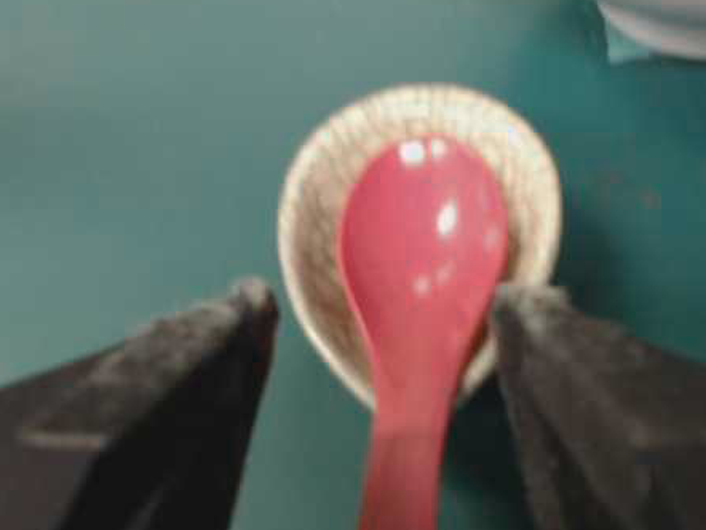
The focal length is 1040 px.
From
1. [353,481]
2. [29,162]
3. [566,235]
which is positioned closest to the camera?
[353,481]

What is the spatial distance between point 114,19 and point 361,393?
0.18m

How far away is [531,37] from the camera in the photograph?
0.30 metres

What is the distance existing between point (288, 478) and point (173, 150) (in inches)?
4.21

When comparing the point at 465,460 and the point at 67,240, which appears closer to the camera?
the point at 465,460

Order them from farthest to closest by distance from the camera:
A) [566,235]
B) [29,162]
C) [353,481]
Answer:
[29,162] → [566,235] → [353,481]

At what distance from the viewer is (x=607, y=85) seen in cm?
28.7

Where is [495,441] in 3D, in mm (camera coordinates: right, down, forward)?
(31, 38, 224)

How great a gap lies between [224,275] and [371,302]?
4.7cm

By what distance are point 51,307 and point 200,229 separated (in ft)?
0.14

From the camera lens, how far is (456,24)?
311 millimetres

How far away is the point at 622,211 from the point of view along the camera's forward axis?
258mm

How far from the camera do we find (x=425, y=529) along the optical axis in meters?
0.17

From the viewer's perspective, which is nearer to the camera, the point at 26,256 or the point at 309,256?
the point at 309,256

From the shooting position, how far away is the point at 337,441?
227mm

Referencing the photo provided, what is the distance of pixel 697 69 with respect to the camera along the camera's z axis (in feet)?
0.94

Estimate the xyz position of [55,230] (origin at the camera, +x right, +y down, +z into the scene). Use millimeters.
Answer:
(-77, -9, 273)

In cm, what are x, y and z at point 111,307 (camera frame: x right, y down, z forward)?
(-5.9, 1.0, 25.5)

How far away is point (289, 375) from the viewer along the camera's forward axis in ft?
0.78

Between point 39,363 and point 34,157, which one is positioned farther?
point 34,157

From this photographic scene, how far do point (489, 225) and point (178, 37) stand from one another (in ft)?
0.45

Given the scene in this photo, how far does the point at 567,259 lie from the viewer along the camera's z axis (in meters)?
0.25

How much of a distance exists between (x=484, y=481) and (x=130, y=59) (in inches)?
6.87
